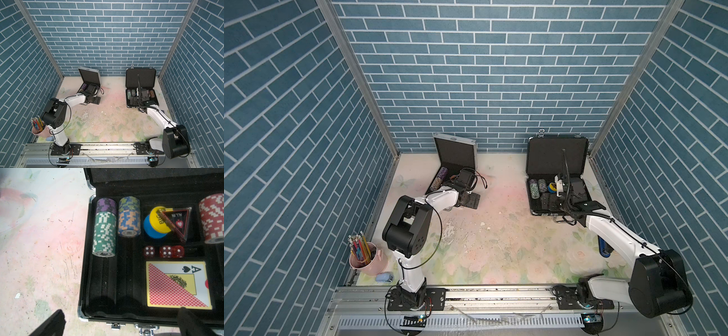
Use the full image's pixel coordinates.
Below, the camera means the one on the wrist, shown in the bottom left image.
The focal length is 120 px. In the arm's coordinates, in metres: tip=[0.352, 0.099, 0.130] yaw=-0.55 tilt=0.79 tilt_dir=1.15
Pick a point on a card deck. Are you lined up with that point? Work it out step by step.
Card deck: at (178, 284)
Going straight down, the gripper lands at: (127, 298)
Gap right in the picture ~ 0.078 m
Gap up in the picture ~ 0.020 m
Picture right, in the arm's axes = (cos(yaw), sin(yaw)) = (cos(-0.55), sin(-0.55)) = (0.853, -0.523)
Picture up, in the arm's axes = (-sin(yaw), cos(yaw)) = (0.523, 0.853)
Move = gap right * picture right + gap up * picture up = 0.078 * (0.853, -0.523) + 0.020 * (0.523, 0.853) = (0.077, -0.024) m
Goal = tip + move = (0.352, 0.099) + (0.077, -0.024) = (0.429, 0.075) m
Length of the move = sqrt(0.077**2 + (-0.024)**2) = 0.081 m
Lined up (within 0.02 m)? 0.081 >= 0.02, so no
